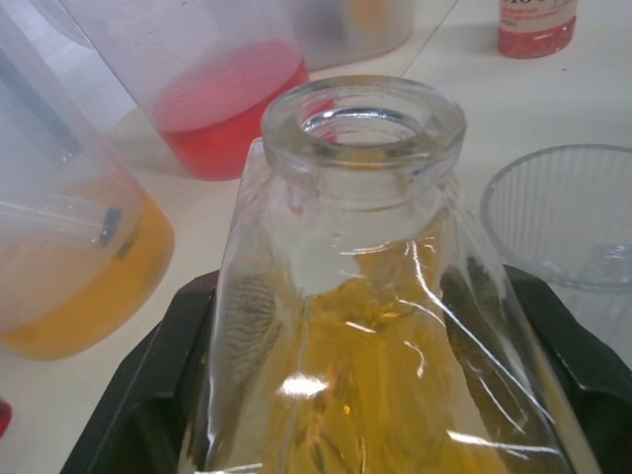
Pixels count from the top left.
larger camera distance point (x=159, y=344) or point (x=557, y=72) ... point (x=557, y=72)
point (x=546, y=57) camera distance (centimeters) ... 35.6
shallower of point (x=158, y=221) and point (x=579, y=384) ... point (x=579, y=384)
